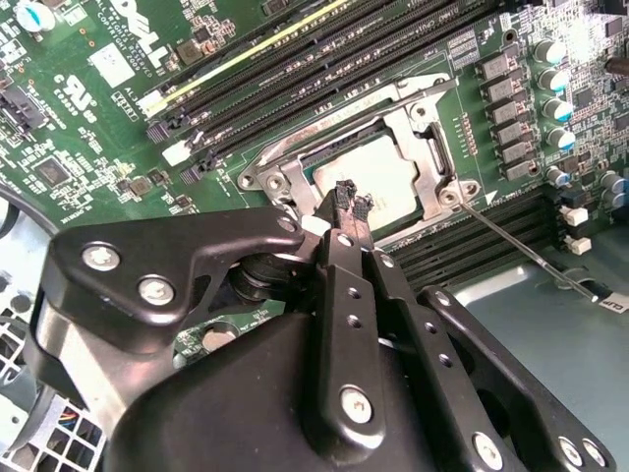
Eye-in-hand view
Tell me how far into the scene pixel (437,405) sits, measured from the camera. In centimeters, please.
7.4 cm
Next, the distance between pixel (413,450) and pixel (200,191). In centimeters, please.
14.5 cm
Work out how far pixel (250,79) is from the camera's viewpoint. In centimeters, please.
15.4 cm
